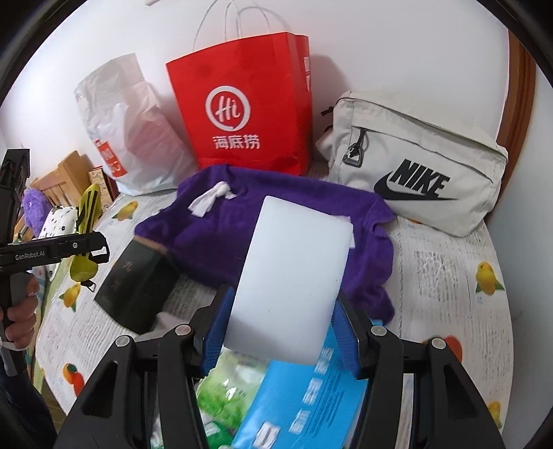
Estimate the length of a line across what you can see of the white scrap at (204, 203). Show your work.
True size ≈ 8.4 cm
Opposite edges: (191, 213), (230, 187)
Size in the image = sqrt((230 - 191)^2 + (213 - 187)^2) = 47 px
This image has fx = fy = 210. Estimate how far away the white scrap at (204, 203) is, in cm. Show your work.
Distance = focal length * true size / size in the image = 210 * 8.4 / 47 = 37.5 cm
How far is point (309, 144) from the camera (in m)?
0.399
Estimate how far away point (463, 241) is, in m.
0.274
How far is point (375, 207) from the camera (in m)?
0.293
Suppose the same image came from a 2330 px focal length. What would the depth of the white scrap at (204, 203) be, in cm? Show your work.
Distance = focal length * true size / size in the image = 2330 * 8.4 / 47 = 416.4 cm
